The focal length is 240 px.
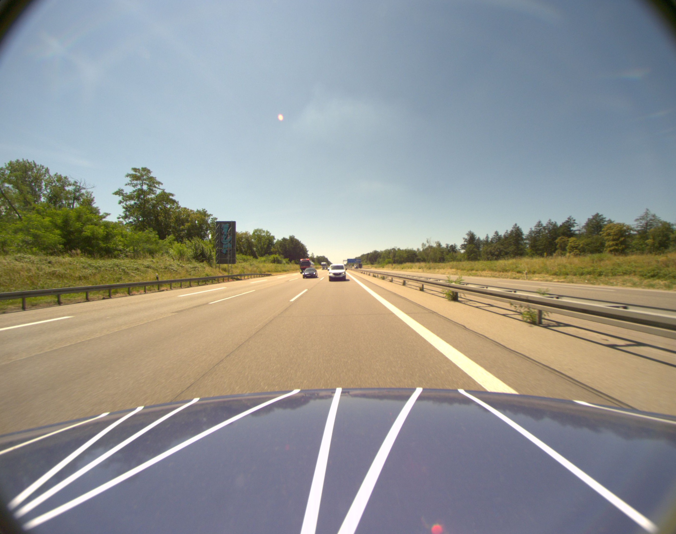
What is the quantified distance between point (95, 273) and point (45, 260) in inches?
92.6

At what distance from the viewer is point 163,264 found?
78.7ft

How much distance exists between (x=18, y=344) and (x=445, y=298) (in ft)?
46.2

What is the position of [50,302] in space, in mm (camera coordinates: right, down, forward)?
(-14712, 1682, 12106)

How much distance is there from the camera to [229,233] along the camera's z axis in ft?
113

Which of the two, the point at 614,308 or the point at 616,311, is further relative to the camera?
the point at 614,308

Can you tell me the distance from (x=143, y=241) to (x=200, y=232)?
113 ft

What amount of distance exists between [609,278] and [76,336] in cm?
3649

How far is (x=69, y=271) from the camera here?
15.5 meters

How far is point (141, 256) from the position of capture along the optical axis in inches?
1062

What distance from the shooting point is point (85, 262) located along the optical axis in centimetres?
1721

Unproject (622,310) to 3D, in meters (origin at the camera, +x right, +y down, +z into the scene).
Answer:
(10.67, 1.52, 8.94)

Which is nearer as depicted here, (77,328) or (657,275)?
(77,328)

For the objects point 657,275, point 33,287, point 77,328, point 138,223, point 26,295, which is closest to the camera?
point 77,328

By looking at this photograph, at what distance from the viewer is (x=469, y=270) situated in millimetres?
46018

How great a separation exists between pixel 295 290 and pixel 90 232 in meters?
18.9

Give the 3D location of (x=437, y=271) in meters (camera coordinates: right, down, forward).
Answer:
(24.20, 0.39, 58.71)

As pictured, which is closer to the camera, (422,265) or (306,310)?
(306,310)

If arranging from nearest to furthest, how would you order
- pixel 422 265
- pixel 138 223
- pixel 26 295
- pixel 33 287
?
pixel 26 295 < pixel 33 287 < pixel 138 223 < pixel 422 265

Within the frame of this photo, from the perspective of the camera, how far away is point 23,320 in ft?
29.1

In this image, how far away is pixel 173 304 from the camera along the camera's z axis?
38.7 ft

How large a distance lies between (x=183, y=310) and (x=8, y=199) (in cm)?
3955

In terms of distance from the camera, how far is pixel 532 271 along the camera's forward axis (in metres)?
31.4
